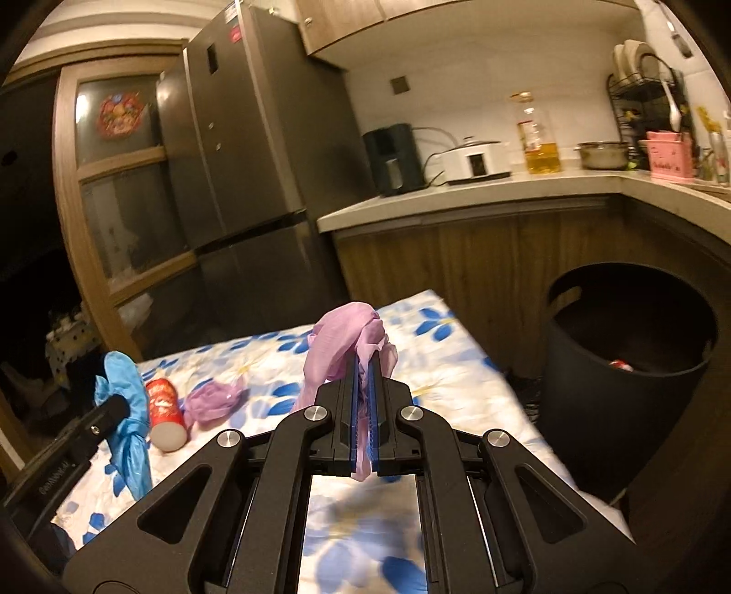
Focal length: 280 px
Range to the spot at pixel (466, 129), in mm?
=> It's 1059mm away.
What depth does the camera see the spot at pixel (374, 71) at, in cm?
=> Roughly 109.6cm.
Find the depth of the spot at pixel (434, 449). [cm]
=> Roughly 6.4cm.
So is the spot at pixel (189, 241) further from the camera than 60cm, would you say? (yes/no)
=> yes
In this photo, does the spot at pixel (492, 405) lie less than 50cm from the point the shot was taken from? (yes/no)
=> yes
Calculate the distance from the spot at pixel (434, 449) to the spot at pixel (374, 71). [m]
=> 1.552m or so.
